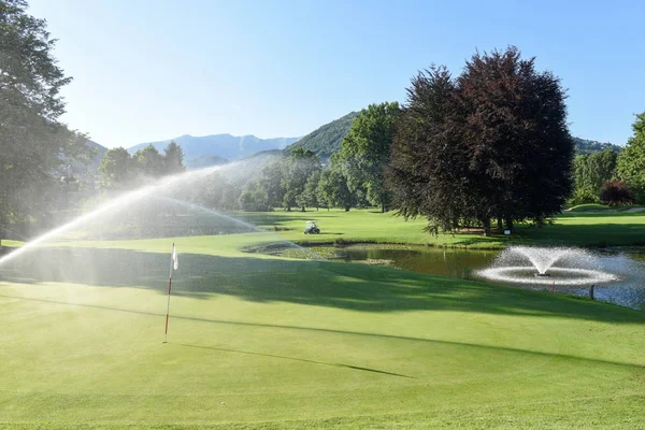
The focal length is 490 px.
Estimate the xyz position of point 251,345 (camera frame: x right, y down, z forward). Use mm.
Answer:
(-1509, 2758, 10375)

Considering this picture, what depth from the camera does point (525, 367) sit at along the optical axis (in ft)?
30.5

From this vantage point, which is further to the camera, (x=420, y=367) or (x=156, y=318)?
(x=156, y=318)

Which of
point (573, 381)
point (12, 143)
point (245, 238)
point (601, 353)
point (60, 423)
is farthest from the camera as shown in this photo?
point (245, 238)

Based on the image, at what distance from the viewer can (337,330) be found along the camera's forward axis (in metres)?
11.9

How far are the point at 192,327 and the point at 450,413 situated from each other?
7059 millimetres

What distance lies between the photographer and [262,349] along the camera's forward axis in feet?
32.9

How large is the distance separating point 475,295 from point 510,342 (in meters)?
6.67

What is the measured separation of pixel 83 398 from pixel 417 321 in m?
8.19

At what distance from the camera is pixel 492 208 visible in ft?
138

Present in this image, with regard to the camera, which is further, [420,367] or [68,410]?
[420,367]

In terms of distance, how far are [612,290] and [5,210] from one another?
3763 cm

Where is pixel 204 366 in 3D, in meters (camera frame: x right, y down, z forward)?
(-2.16, 2.78, 9.03)

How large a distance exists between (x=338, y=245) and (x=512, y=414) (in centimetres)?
4156

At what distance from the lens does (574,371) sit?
30.4ft

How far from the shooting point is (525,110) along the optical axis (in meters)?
40.5

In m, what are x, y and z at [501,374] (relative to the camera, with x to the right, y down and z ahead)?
(3.22, 2.88, 8.85)

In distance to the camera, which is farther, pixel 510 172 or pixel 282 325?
pixel 510 172

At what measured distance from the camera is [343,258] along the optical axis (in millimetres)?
39594

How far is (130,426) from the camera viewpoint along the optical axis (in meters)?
6.70

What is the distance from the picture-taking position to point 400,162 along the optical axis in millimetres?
47906

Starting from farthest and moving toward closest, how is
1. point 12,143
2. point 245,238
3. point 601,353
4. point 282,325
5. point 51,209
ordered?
point 245,238
point 51,209
point 12,143
point 282,325
point 601,353

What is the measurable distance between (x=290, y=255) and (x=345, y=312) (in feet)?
86.7
